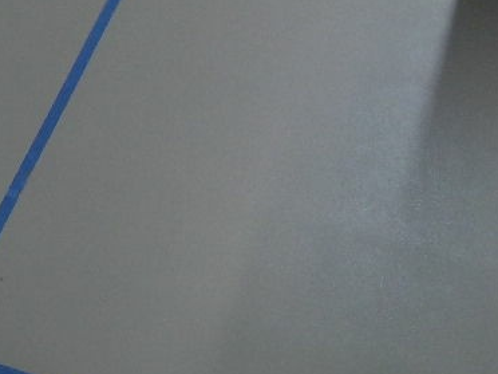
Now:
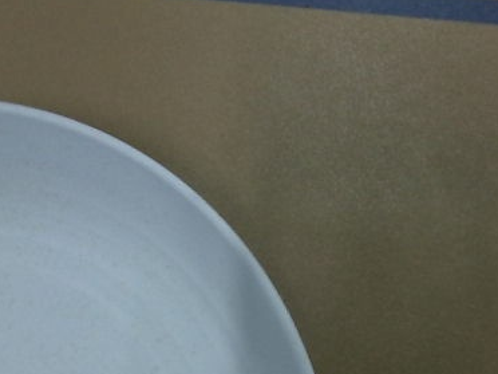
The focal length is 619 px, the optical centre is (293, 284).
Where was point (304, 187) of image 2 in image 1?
out of view
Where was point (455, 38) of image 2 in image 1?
out of view
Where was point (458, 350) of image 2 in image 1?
out of view
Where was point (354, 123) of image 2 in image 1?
out of view
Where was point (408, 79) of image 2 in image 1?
out of view
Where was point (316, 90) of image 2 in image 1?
out of view
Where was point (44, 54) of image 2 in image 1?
out of view
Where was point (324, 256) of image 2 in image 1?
out of view
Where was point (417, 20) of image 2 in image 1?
out of view
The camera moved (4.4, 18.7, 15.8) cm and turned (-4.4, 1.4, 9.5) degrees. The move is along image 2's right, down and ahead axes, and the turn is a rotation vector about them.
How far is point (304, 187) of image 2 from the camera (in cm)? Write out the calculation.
Same point in image 1: out of view, so can't triangulate
Depth ≈ 19.9 cm
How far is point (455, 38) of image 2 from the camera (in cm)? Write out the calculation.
Same point in image 1: out of view, so can't triangulate
Depth ≈ 21.0 cm
